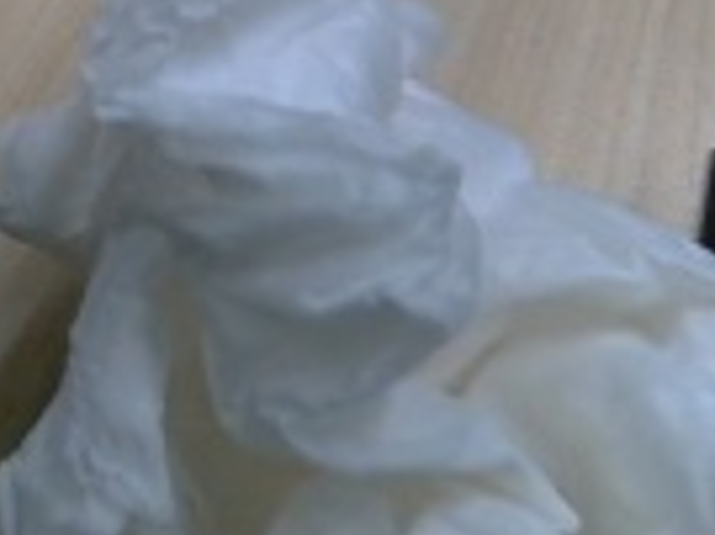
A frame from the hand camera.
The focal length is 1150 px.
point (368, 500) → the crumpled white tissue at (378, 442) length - 4 millimeters
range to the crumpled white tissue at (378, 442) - 66 millimeters
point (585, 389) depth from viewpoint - 71 millimeters
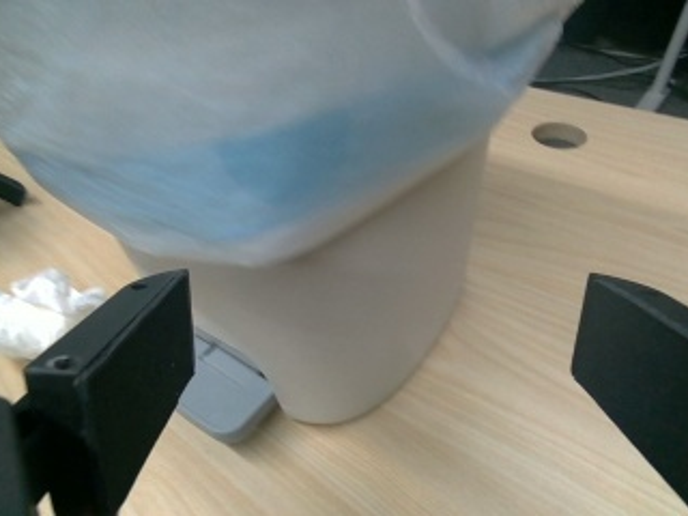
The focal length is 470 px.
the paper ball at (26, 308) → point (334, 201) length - 253 millimeters
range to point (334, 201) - 128 millimeters
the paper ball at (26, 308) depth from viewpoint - 284 millimeters
